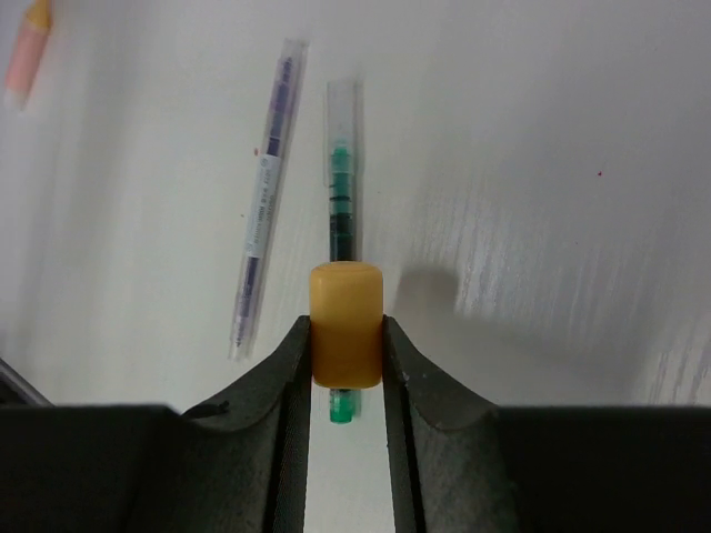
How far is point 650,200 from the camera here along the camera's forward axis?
12.5 cm

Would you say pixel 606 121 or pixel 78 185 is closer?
pixel 606 121

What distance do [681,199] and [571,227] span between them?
29 mm

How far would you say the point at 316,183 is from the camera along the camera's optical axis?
19.2 cm

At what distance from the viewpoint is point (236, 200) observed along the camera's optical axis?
0.724ft

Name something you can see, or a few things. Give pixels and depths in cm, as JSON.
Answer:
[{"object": "desk", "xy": [533, 167], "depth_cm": 14.3}, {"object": "green pen", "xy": [342, 217], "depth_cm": 17.9}, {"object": "orange cap", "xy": [346, 317], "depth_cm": 13.3}]

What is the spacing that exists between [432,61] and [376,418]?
0.14m

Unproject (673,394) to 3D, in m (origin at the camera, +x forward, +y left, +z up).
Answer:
(0.121, -0.090, -0.036)

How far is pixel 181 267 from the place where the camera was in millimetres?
244

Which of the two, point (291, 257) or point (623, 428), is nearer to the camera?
point (623, 428)

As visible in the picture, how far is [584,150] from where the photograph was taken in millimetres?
135

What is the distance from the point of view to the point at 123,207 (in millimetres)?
278

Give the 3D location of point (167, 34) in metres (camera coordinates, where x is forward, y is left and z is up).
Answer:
(0.257, 0.111, 0.139)

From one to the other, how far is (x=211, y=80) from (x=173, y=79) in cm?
3.5

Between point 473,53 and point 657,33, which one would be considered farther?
point 473,53

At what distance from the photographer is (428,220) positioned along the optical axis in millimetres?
163

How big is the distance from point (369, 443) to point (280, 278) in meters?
0.08

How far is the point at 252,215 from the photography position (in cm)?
21.4
